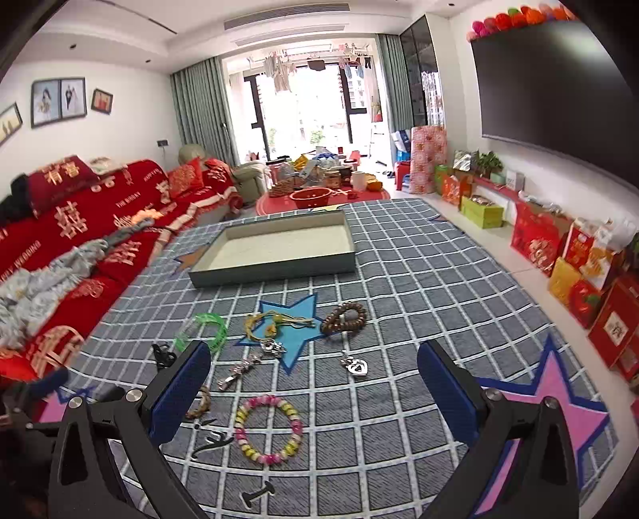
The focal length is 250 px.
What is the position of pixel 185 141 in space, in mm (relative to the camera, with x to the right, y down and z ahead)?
(-1909, -1963, 2943)

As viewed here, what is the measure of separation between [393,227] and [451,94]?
8.655ft

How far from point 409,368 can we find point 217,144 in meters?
3.724

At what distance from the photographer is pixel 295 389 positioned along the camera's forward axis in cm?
22.7

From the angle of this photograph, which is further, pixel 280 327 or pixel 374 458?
pixel 280 327

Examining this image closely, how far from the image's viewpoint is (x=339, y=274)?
38.9 centimetres

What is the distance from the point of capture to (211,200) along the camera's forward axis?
6.250ft

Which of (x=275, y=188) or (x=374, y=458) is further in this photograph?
(x=275, y=188)

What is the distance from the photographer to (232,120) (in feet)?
9.587

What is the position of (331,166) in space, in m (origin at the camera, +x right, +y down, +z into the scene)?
(0.118, -0.674, 1.450)

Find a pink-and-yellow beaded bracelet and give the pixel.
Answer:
(268,429)

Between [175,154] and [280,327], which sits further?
[175,154]

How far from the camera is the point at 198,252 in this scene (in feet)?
1.839

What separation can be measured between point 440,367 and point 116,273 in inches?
49.10

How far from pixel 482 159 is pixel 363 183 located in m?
1.655

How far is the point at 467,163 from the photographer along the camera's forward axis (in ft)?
6.788

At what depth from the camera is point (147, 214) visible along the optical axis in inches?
54.62

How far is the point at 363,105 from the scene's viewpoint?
3.914m
